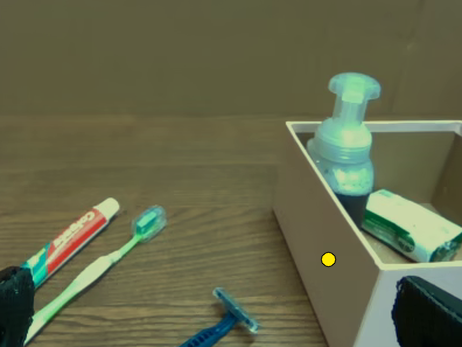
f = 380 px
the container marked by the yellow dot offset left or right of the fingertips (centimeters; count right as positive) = +8.0
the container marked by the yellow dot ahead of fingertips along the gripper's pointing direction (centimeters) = 13.1
